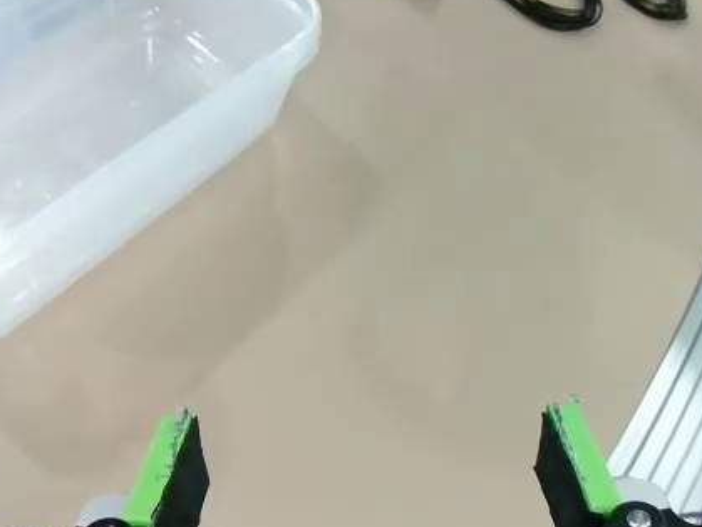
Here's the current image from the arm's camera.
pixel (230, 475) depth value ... 14.3in
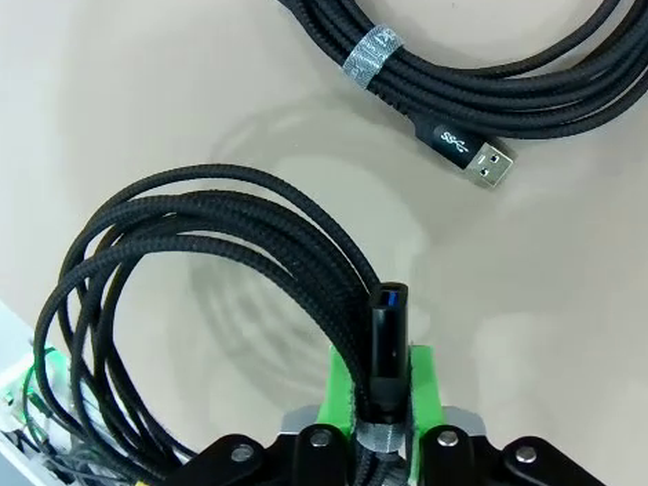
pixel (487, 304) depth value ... 7.1in
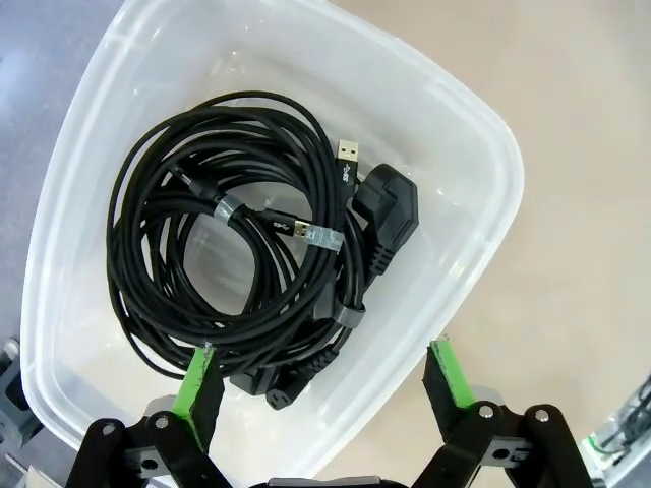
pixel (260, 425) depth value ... 12.0in
